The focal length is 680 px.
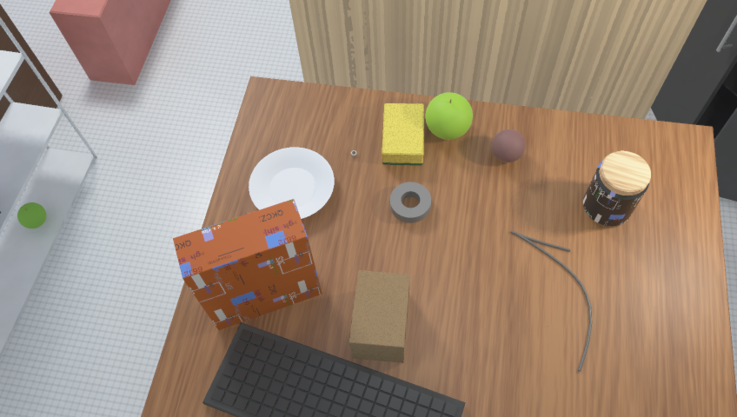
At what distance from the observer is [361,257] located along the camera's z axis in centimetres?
110.8

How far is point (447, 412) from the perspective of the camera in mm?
966

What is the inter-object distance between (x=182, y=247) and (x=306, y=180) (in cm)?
32.6

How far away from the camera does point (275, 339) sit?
3.384ft

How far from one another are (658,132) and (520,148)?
266mm

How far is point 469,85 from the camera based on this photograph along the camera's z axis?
5.563 ft

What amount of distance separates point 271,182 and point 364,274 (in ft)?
0.90

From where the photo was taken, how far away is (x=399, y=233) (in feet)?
3.70

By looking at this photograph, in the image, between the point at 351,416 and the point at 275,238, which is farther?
the point at 351,416

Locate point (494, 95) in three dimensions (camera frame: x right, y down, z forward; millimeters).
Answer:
(316, -283, 1715)

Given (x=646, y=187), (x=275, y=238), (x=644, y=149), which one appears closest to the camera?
(x=275, y=238)

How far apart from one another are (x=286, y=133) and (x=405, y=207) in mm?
270

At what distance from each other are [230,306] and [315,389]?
0.569ft

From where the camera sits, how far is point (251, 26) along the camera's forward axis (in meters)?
2.40

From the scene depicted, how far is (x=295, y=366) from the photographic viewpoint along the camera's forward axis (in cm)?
100.7

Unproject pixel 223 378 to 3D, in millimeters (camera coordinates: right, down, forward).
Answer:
(-213, 250, 1002)

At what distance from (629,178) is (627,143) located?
187mm

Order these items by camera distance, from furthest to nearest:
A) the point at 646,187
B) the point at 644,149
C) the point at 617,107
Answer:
the point at 617,107 → the point at 644,149 → the point at 646,187

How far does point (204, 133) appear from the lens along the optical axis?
7.169 feet

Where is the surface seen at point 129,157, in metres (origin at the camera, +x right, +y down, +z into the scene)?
(-0.752, -0.160, 2.150)

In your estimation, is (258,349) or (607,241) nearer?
(258,349)

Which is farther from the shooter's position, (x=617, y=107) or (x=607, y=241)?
(x=617, y=107)

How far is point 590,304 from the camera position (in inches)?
41.34
